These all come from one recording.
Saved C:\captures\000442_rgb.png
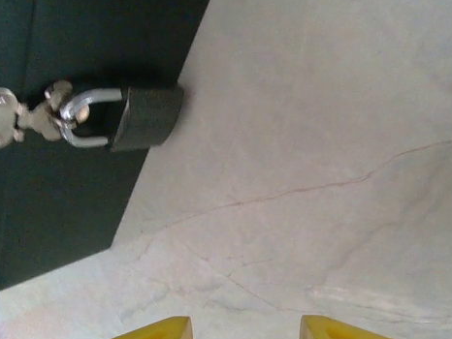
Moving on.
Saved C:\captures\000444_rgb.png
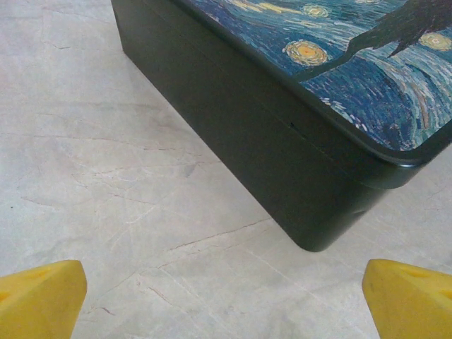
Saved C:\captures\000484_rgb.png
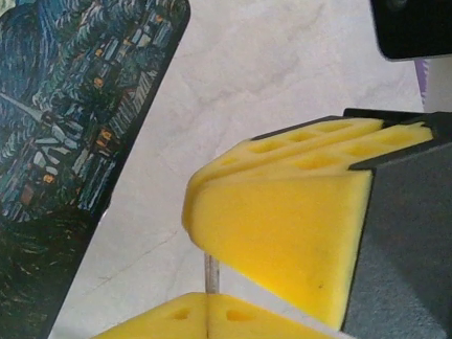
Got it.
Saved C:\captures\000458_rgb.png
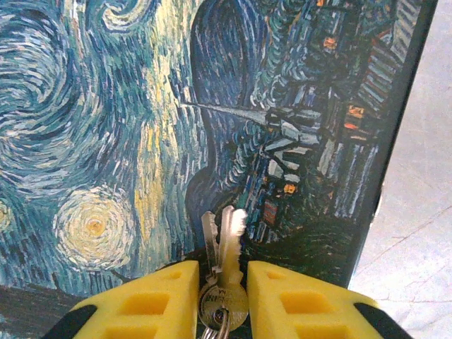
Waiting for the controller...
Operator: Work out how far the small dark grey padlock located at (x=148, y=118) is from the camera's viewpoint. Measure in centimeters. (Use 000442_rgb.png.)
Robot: Approximately 16.7 centimeters.
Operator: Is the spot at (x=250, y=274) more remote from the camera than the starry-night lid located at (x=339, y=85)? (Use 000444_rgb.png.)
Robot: Yes.
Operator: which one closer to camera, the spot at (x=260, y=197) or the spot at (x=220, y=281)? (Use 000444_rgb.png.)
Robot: the spot at (x=220, y=281)
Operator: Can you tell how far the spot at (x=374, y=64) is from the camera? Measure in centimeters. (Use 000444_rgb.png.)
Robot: 11.0 centimeters, roughly.
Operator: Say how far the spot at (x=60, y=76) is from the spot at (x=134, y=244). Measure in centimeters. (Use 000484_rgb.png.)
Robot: roughly 14.4 centimeters
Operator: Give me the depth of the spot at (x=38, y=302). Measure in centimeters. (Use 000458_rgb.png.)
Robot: Depth: 10.4 centimeters.
